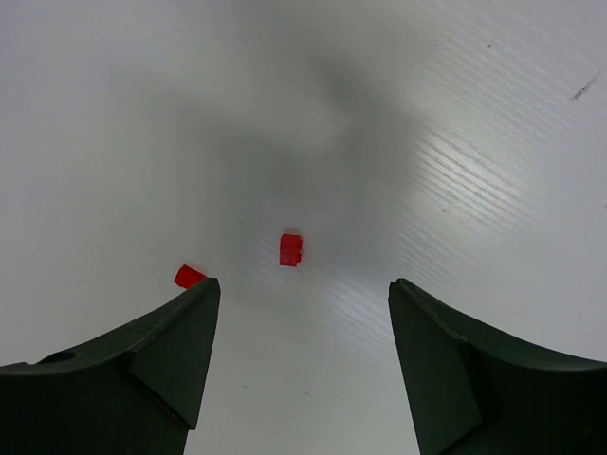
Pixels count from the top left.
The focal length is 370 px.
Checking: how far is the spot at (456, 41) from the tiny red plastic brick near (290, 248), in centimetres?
Estimated: 12.6 cm.

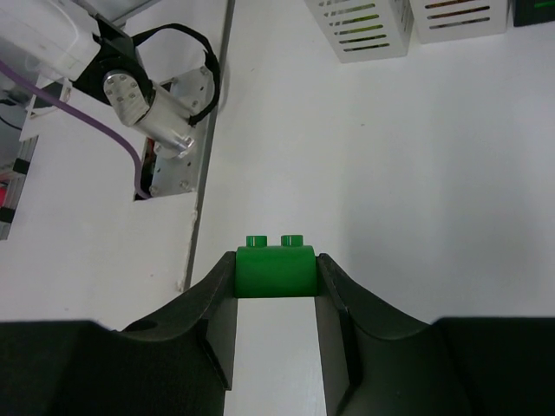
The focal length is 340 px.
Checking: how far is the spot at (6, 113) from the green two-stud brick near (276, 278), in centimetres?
Estimated: 136.0 cm.

